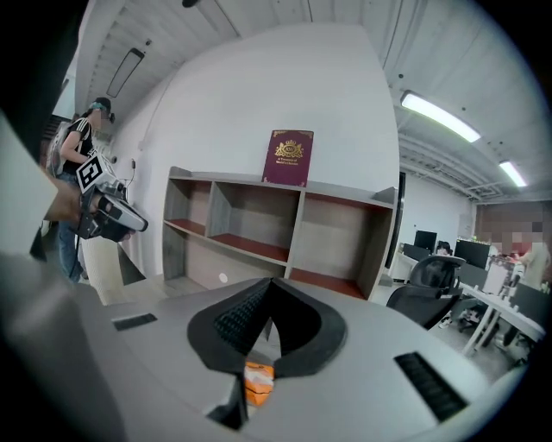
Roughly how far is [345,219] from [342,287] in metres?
0.231

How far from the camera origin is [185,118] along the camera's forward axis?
26.52 inches

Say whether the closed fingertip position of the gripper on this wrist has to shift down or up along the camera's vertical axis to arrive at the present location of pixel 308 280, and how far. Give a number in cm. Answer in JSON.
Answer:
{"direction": "down", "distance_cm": 15.3}

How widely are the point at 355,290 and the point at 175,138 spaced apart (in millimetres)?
1280

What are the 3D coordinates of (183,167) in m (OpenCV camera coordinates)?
(-0.535, -0.300, 0.652)

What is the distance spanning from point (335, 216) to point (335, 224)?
1.10 inches

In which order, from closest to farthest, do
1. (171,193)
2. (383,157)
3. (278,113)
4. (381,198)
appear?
(381,198)
(383,157)
(278,113)
(171,193)

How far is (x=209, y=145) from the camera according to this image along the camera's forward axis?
0.595 m

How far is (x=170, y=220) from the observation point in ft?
1.768

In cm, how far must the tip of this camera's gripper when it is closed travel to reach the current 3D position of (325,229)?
39.1

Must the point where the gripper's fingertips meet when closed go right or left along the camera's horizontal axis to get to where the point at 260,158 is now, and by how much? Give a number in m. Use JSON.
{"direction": "left", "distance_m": 0.050}

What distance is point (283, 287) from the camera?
91 mm

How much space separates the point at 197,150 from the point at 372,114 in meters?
0.876

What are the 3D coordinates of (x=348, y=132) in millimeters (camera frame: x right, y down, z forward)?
(289, -332, 412)

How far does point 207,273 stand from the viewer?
609 mm

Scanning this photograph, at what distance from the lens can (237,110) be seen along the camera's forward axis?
21.62 inches

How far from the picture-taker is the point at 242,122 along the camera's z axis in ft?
1.769

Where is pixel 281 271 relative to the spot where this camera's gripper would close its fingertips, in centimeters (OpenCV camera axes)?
(3.9, 16.1, 38.8)

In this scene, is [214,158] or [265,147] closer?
[265,147]

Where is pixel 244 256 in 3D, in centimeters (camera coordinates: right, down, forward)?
(-12.6, 17.0, 54.3)

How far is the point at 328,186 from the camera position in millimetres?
437

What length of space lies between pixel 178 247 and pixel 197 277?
0.647 feet

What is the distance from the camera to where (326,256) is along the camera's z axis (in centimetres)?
44.7

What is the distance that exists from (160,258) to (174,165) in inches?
25.58

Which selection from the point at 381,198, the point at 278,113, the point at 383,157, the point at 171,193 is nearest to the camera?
the point at 381,198

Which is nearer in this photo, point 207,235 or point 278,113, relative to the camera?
point 207,235

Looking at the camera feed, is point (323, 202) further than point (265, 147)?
No
